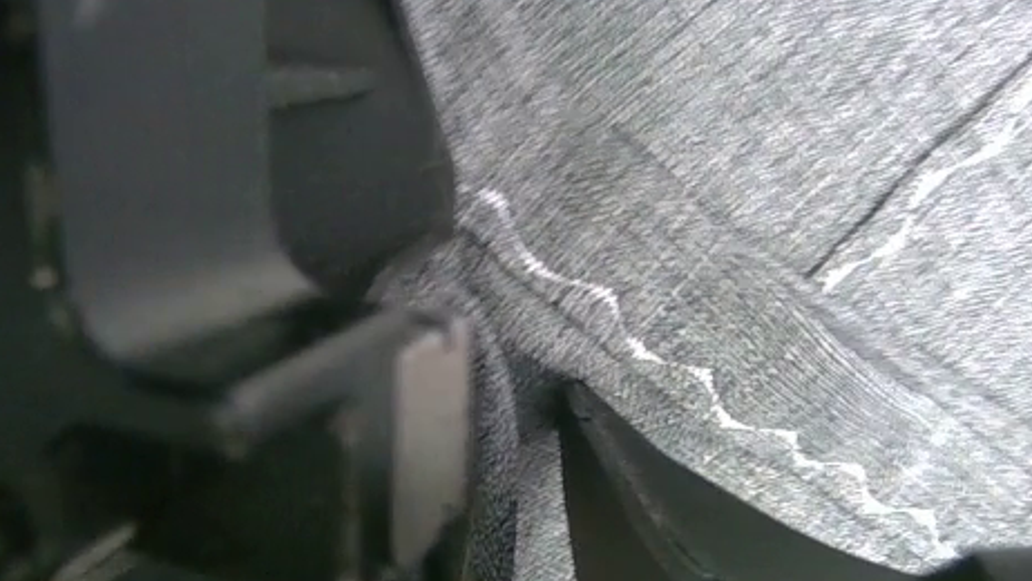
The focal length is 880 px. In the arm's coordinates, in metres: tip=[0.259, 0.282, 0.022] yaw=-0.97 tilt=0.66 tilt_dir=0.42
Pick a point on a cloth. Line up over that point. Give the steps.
Cloth: at (789, 32)
Going straight down, the gripper lands at: (418, 391)
Gap right in the picture: about 0.065 m
Gap up in the picture: about 0.062 m
Picture right, in the arm's axes = (cos(yaw), sin(yaw)) = (cos(-0.97), sin(-0.97)) = (0.565, -0.825)
Picture up, in the arm's axes = (-sin(yaw), cos(yaw)) = (0.825, 0.565)
Move = gap right * picture right + gap up * picture up = 0.065 * (0.565, -0.825) + 0.062 * (0.825, 0.565) = (0.088, -0.019) m
Goal = tip + move = (0.259, 0.282) + (0.088, -0.019) = (0.347, 0.263) m
Length of the move = sqrt(0.088^2 + (-0.019)^2) = 0.090 m
Lined up already (within 0.02 m)? 0.090 >= 0.02, so no
